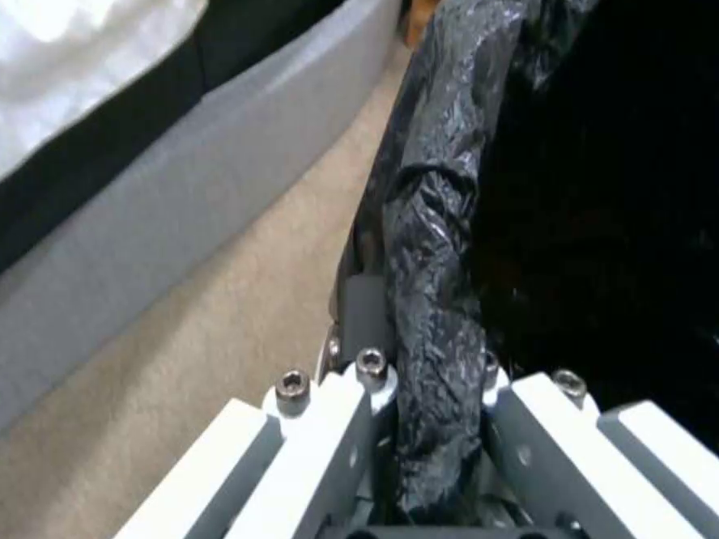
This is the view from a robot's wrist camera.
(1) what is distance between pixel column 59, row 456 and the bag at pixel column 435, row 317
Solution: approx. 560 mm
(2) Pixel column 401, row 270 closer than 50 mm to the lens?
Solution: no
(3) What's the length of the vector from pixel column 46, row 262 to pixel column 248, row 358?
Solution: approx. 250 mm
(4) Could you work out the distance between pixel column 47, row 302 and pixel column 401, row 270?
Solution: approx. 505 mm
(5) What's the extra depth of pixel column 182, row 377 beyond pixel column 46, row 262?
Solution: approx. 114 mm
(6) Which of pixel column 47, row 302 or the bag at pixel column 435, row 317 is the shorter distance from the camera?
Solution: the bag at pixel column 435, row 317
